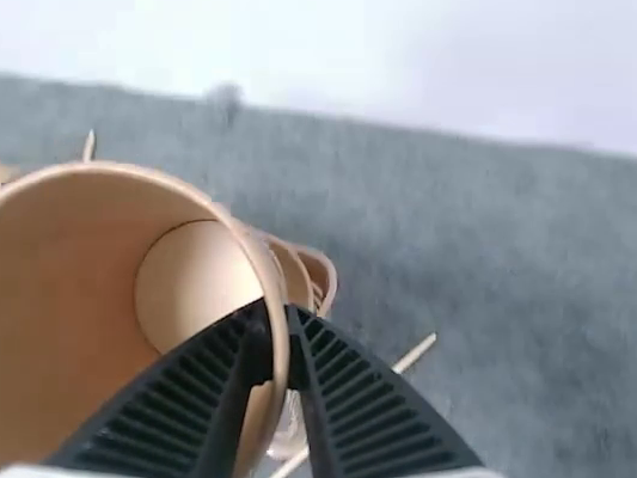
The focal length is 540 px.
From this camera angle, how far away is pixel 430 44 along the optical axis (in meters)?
0.437

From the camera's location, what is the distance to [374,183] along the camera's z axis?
1.481ft

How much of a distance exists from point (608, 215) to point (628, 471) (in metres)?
0.187

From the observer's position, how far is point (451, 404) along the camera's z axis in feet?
1.175

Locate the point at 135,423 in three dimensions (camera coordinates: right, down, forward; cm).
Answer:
(-2.9, 3.0, 8.8)

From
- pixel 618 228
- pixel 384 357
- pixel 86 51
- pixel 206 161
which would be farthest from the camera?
pixel 86 51

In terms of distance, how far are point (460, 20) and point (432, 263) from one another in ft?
0.620

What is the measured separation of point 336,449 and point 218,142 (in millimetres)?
426

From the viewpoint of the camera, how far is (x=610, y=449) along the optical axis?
1.116ft

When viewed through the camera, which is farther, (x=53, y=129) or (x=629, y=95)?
(x=53, y=129)

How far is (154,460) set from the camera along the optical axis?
84 mm

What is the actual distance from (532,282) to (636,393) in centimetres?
9.5

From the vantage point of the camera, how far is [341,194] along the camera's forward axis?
448 millimetres

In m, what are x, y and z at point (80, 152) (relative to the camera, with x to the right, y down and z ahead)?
(-0.216, -0.079, 0.489)

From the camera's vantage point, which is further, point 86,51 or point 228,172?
point 86,51

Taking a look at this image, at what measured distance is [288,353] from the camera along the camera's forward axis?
0.395ft

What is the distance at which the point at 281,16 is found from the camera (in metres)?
0.448

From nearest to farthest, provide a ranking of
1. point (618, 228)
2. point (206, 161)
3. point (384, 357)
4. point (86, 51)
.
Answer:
1. point (384, 357)
2. point (618, 228)
3. point (206, 161)
4. point (86, 51)

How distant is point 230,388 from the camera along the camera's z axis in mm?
102

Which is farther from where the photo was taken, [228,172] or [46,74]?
[46,74]

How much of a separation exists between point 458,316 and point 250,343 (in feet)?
0.976

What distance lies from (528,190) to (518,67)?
10.0 centimetres

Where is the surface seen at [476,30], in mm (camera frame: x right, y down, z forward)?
(123, -163, 417)
